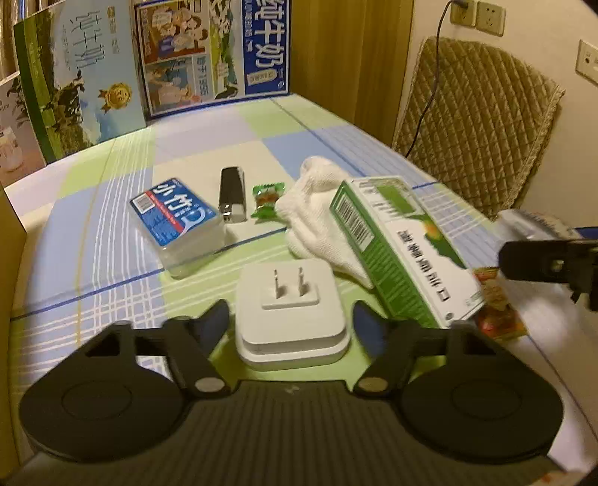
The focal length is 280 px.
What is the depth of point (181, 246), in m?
0.184
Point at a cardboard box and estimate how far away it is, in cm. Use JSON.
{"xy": [422, 279], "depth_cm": 14.1}
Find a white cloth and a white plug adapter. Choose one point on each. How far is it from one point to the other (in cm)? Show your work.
White cloth: pixel (314, 235), depth ≈ 18.8 cm
White plug adapter: pixel (289, 317), depth ≈ 14.3 cm
Gap across the image ≈ 4.7 cm
Depth gap = 18.8 − 14.3 = 4.5 cm
Straight-line distance = √(gap across the image² + depth gap²) = √(4.7² + 4.5²) = 6.5 cm
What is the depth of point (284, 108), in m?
0.457
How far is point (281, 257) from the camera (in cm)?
21.2
